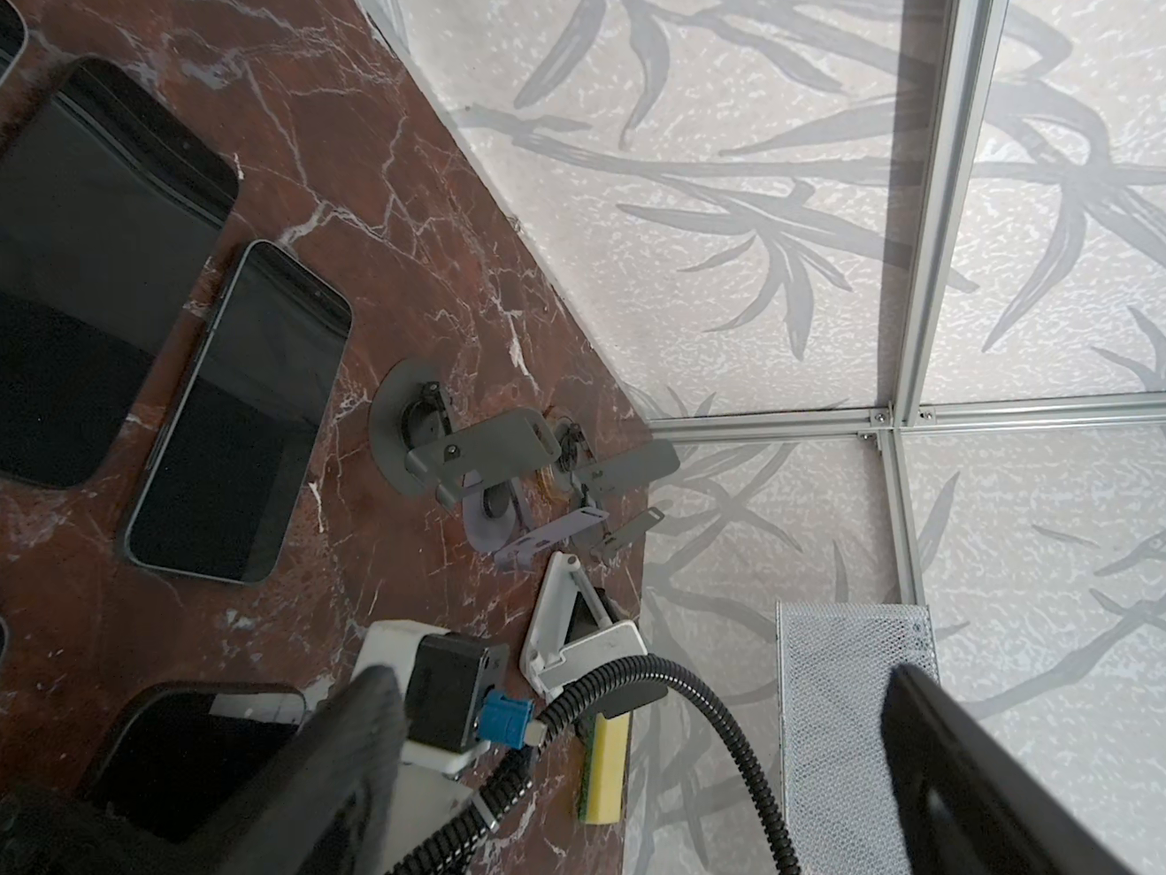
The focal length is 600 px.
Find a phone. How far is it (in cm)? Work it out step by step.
Position in the image: (224, 476)
Edge pixels: (180, 393), (312, 448)
Size in pixels = sqrt((312 - 180)^2 + (448 - 393)^2) = 143 px
True size: about 6.6 cm
Distance from the camera = focal length * true size / size in pixels = 600 * 6.6 / 143 = 27.7 cm
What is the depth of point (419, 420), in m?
0.403
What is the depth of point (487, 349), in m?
0.505
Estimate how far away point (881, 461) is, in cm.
89.5
